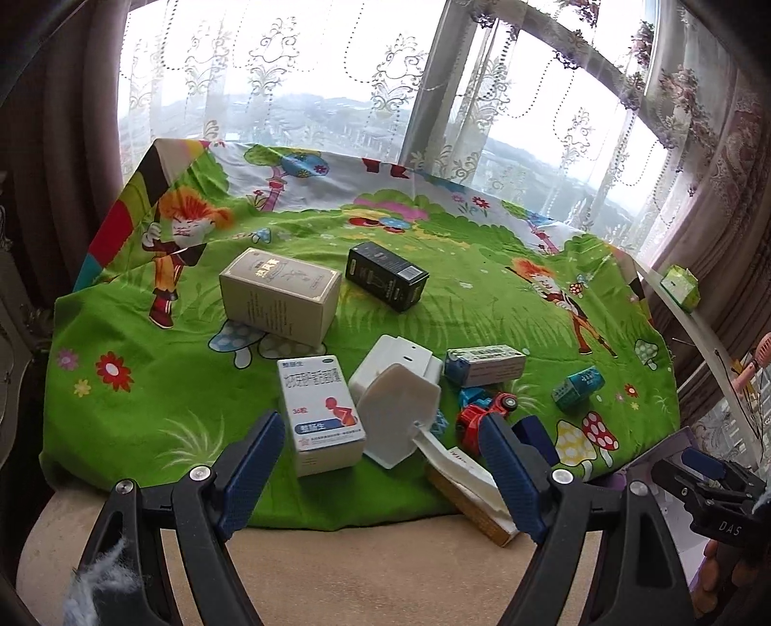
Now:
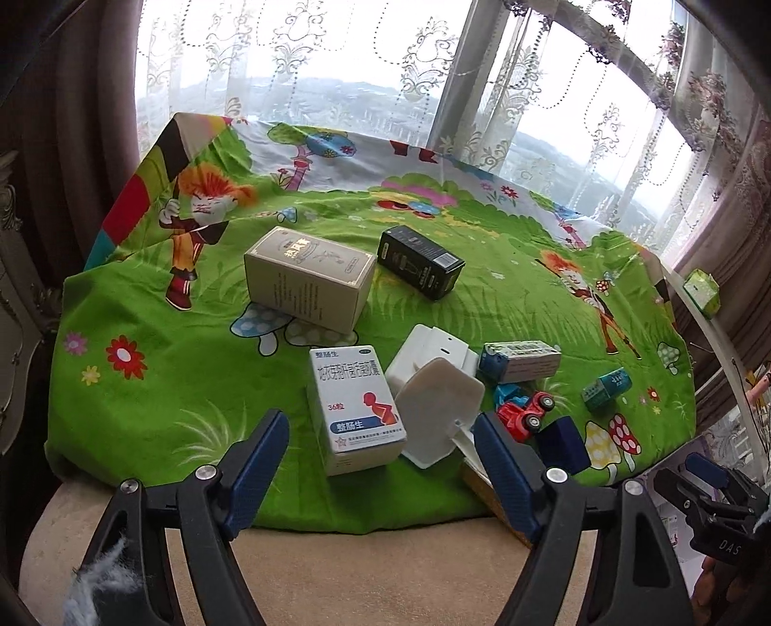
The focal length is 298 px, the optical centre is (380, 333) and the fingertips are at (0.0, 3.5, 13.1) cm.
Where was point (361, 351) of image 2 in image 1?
[324, 360]
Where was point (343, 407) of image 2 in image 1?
[306, 410]
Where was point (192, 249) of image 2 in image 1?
[172, 271]
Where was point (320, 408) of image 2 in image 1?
[286, 413]
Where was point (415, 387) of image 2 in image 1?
[376, 392]
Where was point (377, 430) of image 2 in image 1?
[337, 431]
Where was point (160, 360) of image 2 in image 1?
[144, 374]
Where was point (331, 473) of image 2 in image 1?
[301, 473]
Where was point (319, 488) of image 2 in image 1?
[290, 488]
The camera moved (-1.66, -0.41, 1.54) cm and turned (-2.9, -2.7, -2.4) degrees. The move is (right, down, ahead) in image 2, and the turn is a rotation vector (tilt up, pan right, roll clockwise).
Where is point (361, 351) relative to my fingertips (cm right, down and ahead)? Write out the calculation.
Match in image 1: (324, 360)
Lens distortion: small
With the camera's turn undone = (324, 360) rotated by (2.9, 2.7, 2.4) degrees = (338, 343)
Parallax in x = 338 − 361 = -23 px
Pixels from centre = 338 − 380 = -42 px
Depth = (focal length × move right − pixels from centre × move ahead) / parallax = (298 × (-1.66) − (-42) × 1.54) / (-23) = (-494.68 − (-64.68)) / (-23) = -430 / (-23) = 18.7 cm
Right of the camera = (x − centre x) × depth / focal length = (361 − 380) × 18.7 / 298 = -1.2 cm
Down from the camera = (y − centre y) × depth / focal length = (351 − 333) × 18.7 / 298 = 1.1 cm
Offset = (right, down, depth) − fingertips = (-1.2, 1.1, 18.7) − (0.0, 3.5, 13.1) = (-1.2, -2.4, 5.6) cm
Between the fingers? no
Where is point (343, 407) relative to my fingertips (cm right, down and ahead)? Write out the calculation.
Match in image 1: (306, 410)
Lens distortion: too large to triangulate
Estimated depth ≈ 15.2 cm
Right of the camera = (x − centre x) × depth / focal length = (343 − 380) × 15.2 / 298 = -1.9 cm
Down from the camera = (y − centre y) × depth / focal length = (407 − 333) × 15.2 / 298 = 3.8 cm
Offset = (right, down, depth) − fingertips = (-1.9, 3.8, 15.2) − (0.0, 3.5, 13.1) = (-1.9, 0.3, 2.1) cm
Between the fingers? no
